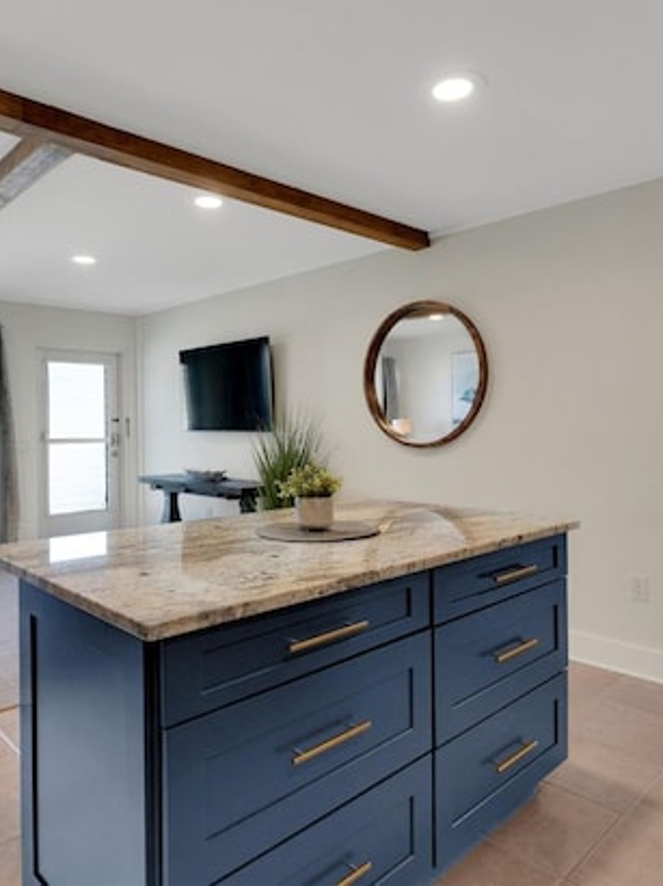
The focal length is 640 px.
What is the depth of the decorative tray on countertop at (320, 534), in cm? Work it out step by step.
Endpoints: (258, 534), (382, 530)
True size ≈ 37.4 cm
Size in pixels = √((382 − 258)² + (534 − 530)²) = 124 px
Distance = focal length × true size / size in pixels = 640 × 37.4 / 124 = 193.0 cm
